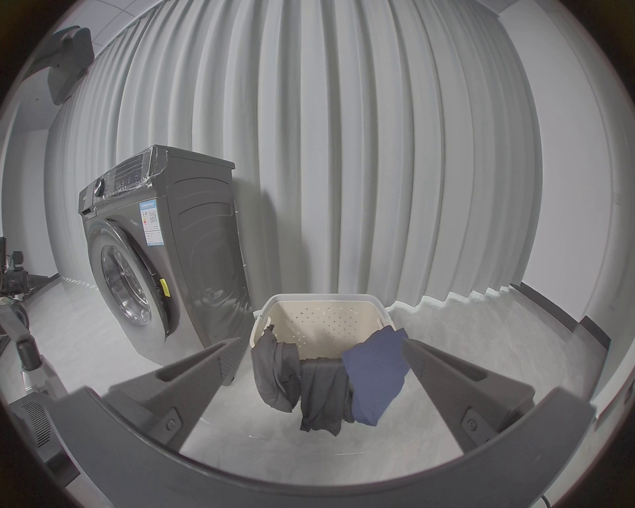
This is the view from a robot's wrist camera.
Determine whether the spot at pixel (x=372, y=98) or the spot at pixel (x=397, y=334) is closer to the camera.
a: the spot at pixel (x=397, y=334)
b: the spot at pixel (x=372, y=98)
a
Compared to the spot at pixel (x=264, y=353), how much farther from the lens is the spot at pixel (x=180, y=125)?
a: 58 centimetres
b: 17 centimetres
c: 108 centimetres
d: 31 centimetres
d
Calculate the distance from the spot at pixel (x=338, y=336) to the spot at pixel (x=397, y=334).
a: 69 centimetres
b: 32 centimetres
c: 7 centimetres
d: 15 centimetres
b
Compare the depth of the spot at pixel (x=312, y=363) and the spot at pixel (x=399, y=232). Which is farther?
a: the spot at pixel (x=399, y=232)
b: the spot at pixel (x=312, y=363)
a
